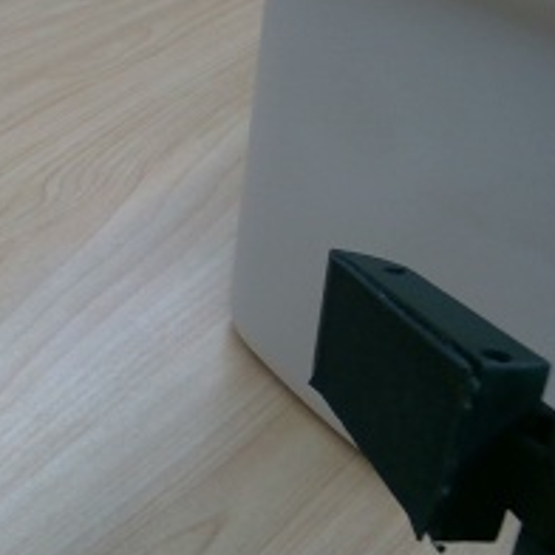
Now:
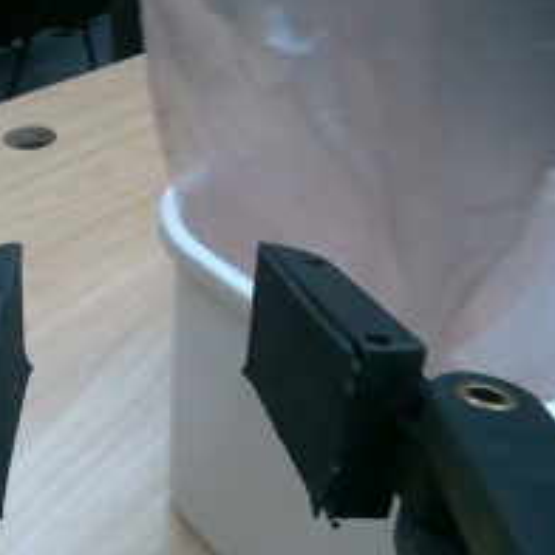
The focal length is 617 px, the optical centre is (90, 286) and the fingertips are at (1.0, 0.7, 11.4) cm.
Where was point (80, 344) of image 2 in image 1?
[114, 156]
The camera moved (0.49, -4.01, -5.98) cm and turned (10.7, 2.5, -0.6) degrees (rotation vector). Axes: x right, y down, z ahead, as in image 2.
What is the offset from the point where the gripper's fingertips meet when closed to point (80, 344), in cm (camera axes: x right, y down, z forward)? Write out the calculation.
Match in image 1: (114, 156)
Lens distortion: small
Without the rotation = (114, 156) rotated by (-10.7, -2.5, 0.6) degrees = (87, 273)
Shift in y = 273 - 344 = -71 px
Pixels from centre = 273 - 286 = -13 px
Depth = (focal length × move down - pixels from centre × move ahead) / shift = (617 × (-4.01) - (-13) × (-5.98)) / (-71) = (-2474.17 - 77.74) / (-71) = -2551.91 / (-71) = 35.9 cm
Right of the camera = (x - centre x) × depth / focal length = (80 - 90) × 35.9 / 617 = -0.6 cm
Down from the camera = (y - centre y) × depth / focal length = (344 - 286) × 35.9 / 617 = 3.4 cm
From the fingertips = (right, down, depth) - fingertips = (-0.6, 3.4, 35.9) - (1.0, 0.7, 11.4) = (-1.6, 2.7, 24.5) cm
Between the fingers? no
